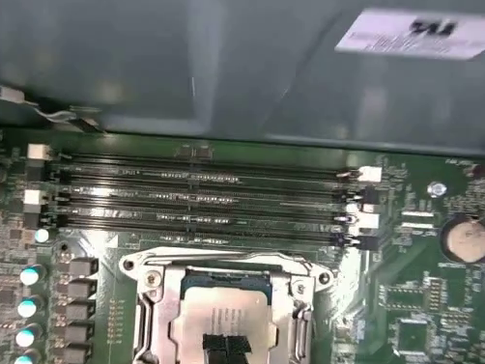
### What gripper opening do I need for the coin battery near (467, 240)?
roughly 0.8 in

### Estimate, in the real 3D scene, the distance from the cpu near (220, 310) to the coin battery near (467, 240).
roughly 4.8 in

